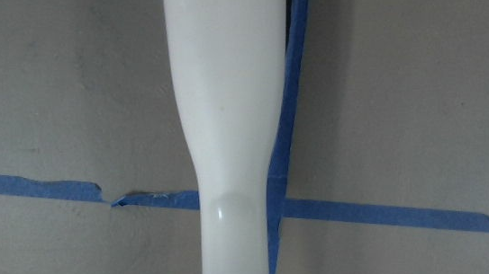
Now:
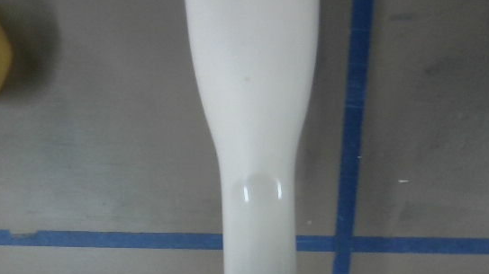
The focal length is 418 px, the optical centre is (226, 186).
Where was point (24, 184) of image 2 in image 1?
out of view
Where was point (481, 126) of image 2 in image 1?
out of view
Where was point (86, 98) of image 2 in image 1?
out of view
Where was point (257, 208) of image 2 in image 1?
moved
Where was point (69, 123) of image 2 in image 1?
out of view
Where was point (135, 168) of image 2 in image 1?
out of view
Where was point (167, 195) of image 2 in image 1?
out of view
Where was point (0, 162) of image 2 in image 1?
out of view
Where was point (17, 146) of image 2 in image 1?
out of view
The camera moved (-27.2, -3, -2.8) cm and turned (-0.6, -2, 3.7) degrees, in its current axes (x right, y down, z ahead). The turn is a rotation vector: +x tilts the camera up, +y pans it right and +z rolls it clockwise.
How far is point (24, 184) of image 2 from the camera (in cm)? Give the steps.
Match in image 1: out of view, so can't triangulate
Depth by eye: about 22.9 cm
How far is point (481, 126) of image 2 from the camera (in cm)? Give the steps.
Match in image 1: out of view, so can't triangulate
Depth by eye: about 21.3 cm
